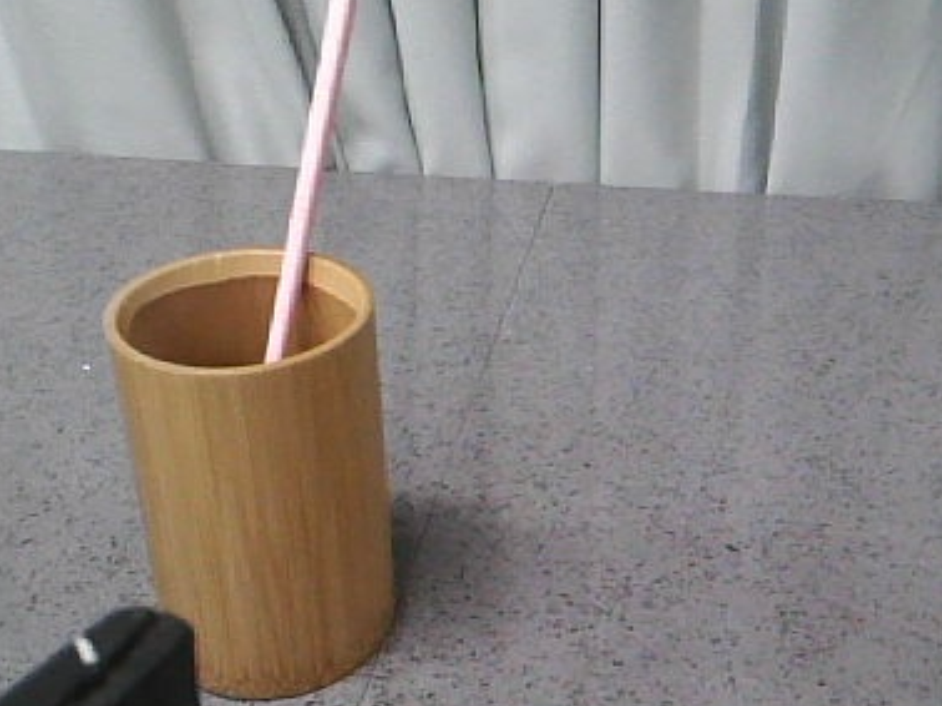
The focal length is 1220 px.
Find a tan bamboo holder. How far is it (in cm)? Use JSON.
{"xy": [260, 455], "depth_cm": 36.7}
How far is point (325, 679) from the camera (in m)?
0.42
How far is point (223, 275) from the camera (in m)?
0.41
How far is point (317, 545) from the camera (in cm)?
39.1
